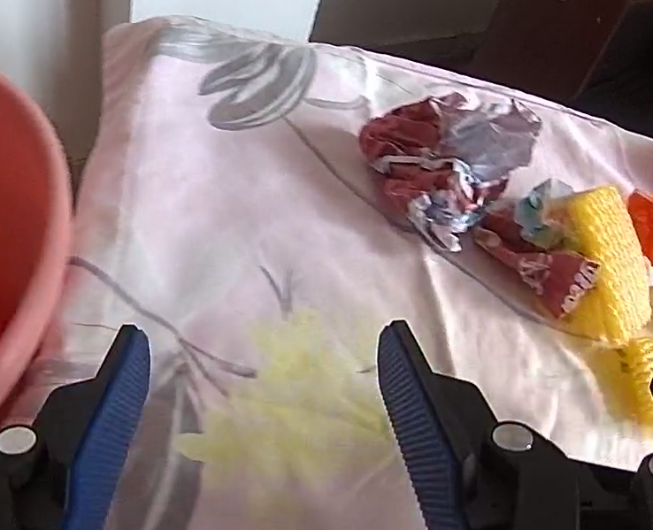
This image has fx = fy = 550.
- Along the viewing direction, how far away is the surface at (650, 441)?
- Roughly 23.0 centimeters.
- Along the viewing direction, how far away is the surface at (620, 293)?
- Roughly 24.8 centimeters.
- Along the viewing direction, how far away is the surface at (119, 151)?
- Roughly 23.3 centimeters.
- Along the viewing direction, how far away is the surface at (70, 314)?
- Roughly 17.8 centimeters.
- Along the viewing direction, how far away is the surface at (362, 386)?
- Roughly 21.1 centimeters.
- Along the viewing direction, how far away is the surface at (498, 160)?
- Roughly 25.4 centimeters.
